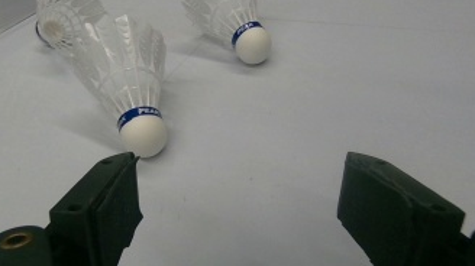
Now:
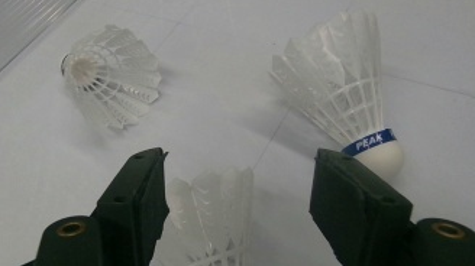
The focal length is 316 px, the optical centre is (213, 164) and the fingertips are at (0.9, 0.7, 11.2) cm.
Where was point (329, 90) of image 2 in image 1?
[217, 0]
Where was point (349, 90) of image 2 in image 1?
out of view
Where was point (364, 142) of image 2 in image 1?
[241, 28]
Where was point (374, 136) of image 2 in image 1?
[247, 24]
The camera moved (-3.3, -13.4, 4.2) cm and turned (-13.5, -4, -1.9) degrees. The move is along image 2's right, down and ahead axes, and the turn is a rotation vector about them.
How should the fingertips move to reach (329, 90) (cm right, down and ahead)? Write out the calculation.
In image 1: (217, 0)
Lens distortion: small
Without the rotation = (217, 0) rotated by (13.5, 4, 1.9) degrees = (250, -110)
Shift in y = -110 - 90 = -200 px
Pixels from centre = -110 - 164 = -274 px
Depth = (focal length * move down - pixels from centre * move ahead) / shift = (316 * (-13.4) - (-274) * 4.2) / (-200) = (-4234.4 - (-1150.8)) / (-200) = -3083.6 / (-200) = 15.4 cm
Right of the camera = (x - centre x) * depth / focal length = (329 - 213) * 15.4 / 316 = 5.7 cm
Down from the camera = (y - centre y) * depth / focal length = (90 - 164) * 15.4 / 316 = -3.6 cm
From the fingertips = (right, down, depth) - fingertips = (5.7, -3.6, 15.4) - (0.9, 0.7, 11.2) = (4.8, -4.3, 4.2) cm
Would closing now pinch that exact spot? no
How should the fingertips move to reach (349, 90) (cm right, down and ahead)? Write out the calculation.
In image 1: out of view, so can't triangulate
Estimated depth ~ 15.0 cm
Right of the camera = (x - centre x) * depth / focal length = (349 - 213) * 15.0 / 316 = 6.5 cm
Down from the camera = (y - centre y) * depth / focal length = (90 - 164) * 15.0 / 316 = -3.5 cm
From the fingertips = (right, down, depth) - fingertips = (6.5, -3.5, 15.0) - (0.9, 0.7, 11.2) = (5.6, -4.2, 3.8) cm
Would closing now pinch that exact spot? no
